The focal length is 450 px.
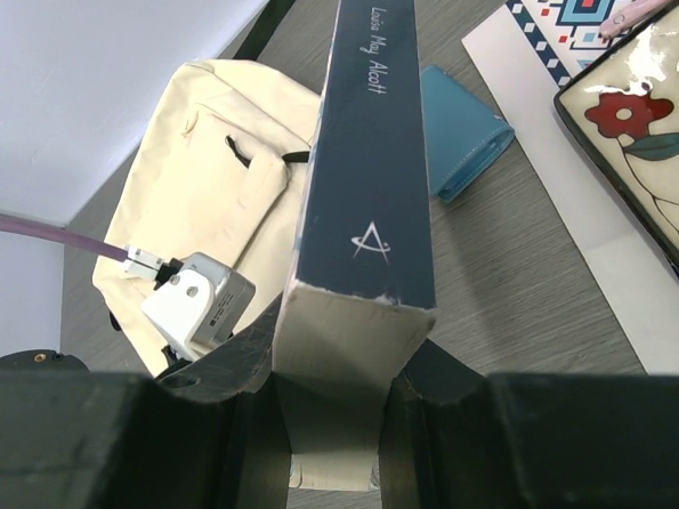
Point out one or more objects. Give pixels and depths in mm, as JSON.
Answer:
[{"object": "thick book", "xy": [371, 147], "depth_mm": 86}]

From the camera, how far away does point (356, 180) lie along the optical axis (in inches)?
3.16

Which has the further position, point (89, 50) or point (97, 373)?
point (89, 50)

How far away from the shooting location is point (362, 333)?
7.3cm

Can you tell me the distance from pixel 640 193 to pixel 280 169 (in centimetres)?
27.2

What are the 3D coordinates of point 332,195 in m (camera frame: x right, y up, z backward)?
(-0.001, 0.010, -0.078)

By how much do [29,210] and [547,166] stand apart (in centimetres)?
97.6

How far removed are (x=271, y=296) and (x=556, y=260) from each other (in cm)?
23.2

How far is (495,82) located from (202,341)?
28.5cm

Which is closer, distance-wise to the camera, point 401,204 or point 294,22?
point 401,204

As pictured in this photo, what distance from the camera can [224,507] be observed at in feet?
0.20

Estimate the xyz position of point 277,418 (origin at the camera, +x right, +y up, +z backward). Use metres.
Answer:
(-0.013, -0.033, -0.091)

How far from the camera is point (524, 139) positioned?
322 mm

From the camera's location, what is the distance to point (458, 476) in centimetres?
4.9

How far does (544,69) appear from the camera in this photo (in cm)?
32.1

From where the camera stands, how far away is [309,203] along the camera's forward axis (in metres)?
0.08

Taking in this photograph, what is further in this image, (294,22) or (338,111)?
(294,22)

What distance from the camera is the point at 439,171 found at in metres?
0.34
